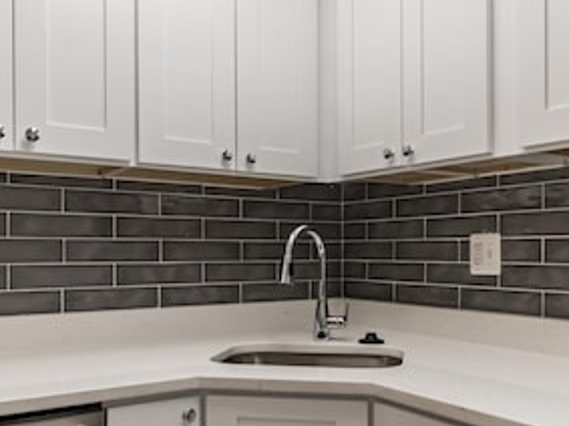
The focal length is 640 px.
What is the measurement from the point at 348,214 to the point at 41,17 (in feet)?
4.33

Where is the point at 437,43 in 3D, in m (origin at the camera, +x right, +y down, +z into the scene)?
(0.42, -0.45, 1.75)

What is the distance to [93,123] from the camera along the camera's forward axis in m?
1.74

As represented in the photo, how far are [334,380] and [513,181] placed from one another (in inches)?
34.6

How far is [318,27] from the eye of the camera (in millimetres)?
2151

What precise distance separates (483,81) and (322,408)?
902mm

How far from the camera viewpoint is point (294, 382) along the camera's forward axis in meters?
1.44

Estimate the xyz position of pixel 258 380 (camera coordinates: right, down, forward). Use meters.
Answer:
(-0.06, 0.39, 1.46)

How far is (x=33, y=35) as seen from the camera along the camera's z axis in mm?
1661

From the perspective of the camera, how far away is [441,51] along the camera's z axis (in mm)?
1735

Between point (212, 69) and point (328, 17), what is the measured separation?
0.47 m

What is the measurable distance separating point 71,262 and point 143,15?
30.0 inches

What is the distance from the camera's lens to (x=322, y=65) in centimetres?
214

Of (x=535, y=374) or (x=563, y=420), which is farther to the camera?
(x=535, y=374)

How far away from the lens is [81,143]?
1.71 m

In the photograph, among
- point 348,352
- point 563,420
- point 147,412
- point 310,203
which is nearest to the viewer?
point 563,420

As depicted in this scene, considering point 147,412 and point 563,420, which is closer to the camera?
point 563,420

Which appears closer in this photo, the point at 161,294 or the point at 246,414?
the point at 246,414

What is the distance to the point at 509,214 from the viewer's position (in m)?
1.90

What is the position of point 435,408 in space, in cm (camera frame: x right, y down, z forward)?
(31, 40, 126)

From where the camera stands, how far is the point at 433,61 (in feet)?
5.77

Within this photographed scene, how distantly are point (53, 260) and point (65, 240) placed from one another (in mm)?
71

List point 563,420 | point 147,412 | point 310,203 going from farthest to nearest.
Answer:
point 310,203 > point 147,412 > point 563,420
